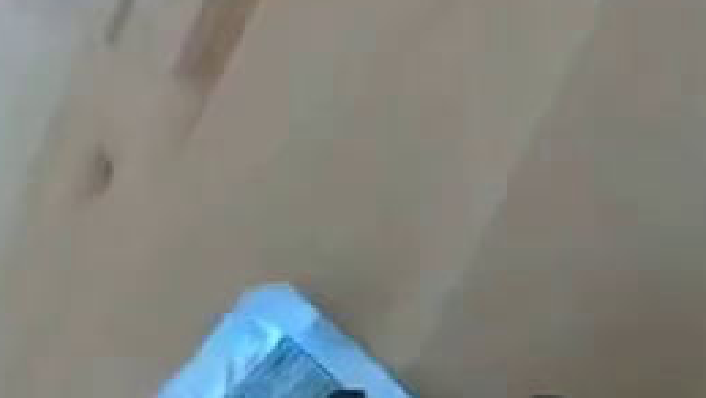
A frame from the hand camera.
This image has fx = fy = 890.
Q: What's the z-distance of the surface at <459, 12> from the camera?
A: 134 mm
Q: Give me the depth of the surface at <134, 113>.
A: 143 mm
Q: Is it the case that the surface at <701, 104> is closer to the camera than the surface at <53, 118>?
A: yes
Q: Tell me the distance from the camera to the surface at <639, 355>.
A: 118 mm
